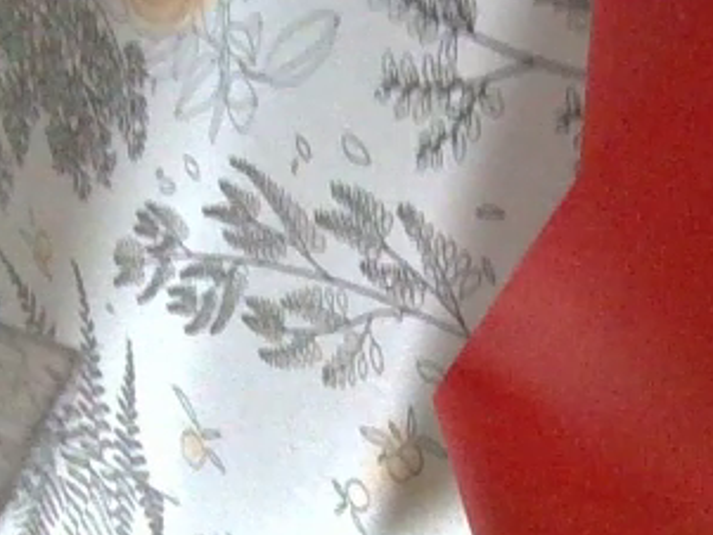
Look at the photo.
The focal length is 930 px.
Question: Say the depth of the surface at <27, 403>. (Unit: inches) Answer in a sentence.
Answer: That's 3.3 inches.

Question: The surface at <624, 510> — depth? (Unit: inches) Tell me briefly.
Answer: About 3.8 inches from the camera.

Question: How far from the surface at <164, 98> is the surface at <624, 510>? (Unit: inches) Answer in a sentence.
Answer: That's roughly 5.1 inches.

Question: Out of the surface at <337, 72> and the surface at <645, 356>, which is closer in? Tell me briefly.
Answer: Closer: the surface at <645, 356>

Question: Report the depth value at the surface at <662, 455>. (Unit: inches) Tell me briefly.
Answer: About 3.6 inches.

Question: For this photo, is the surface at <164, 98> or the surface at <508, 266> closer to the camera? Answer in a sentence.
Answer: The surface at <508, 266> is the nearer one.

